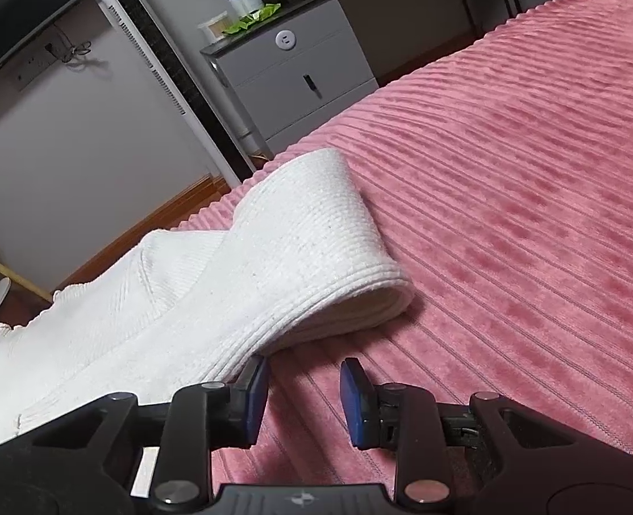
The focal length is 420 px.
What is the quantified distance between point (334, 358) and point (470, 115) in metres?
0.192

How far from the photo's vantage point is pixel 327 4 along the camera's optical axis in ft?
3.467

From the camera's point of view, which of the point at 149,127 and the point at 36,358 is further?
the point at 149,127

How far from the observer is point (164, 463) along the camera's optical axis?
0.205 ft

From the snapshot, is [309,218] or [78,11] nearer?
[309,218]

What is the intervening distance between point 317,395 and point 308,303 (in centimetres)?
3.9

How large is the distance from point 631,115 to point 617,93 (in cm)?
3.1

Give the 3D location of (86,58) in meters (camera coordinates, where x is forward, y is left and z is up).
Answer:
(1.273, 0.846, 0.745)

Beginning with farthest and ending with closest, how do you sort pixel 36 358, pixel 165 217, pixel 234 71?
pixel 165 217, pixel 234 71, pixel 36 358

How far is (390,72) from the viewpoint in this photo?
1666 mm

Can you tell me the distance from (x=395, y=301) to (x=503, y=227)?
0.216ft

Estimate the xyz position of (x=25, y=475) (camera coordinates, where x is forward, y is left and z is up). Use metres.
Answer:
(0.049, 0.046, -0.035)

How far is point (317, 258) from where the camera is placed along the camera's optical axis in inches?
6.15

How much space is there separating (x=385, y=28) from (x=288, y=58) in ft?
2.285

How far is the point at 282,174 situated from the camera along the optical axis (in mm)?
225

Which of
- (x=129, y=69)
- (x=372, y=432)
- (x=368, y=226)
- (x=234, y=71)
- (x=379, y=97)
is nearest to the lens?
(x=372, y=432)

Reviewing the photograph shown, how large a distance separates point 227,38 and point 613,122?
121.4 cm

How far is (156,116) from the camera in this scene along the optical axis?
149.1 cm

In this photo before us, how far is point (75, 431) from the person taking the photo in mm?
71

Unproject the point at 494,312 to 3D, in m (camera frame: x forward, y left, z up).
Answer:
(0.151, -0.068, -0.021)

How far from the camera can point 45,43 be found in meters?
1.176

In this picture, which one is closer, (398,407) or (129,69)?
(398,407)

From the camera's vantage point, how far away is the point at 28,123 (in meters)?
1.294
